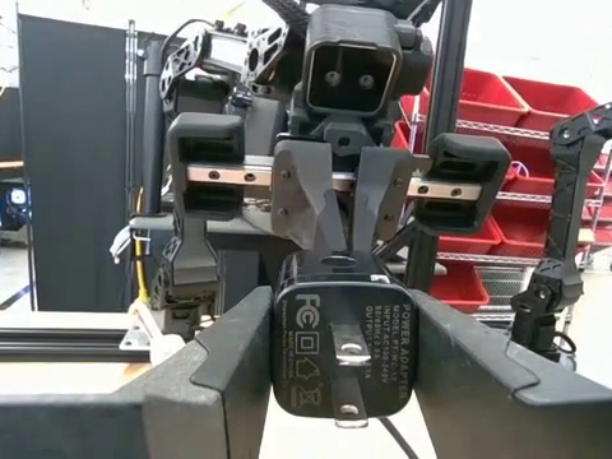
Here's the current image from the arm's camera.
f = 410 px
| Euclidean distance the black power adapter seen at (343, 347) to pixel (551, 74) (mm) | 3690 |
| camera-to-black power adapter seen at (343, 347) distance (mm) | 84 |
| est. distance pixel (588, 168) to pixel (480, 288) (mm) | 1945 |
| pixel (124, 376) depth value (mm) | 549 |
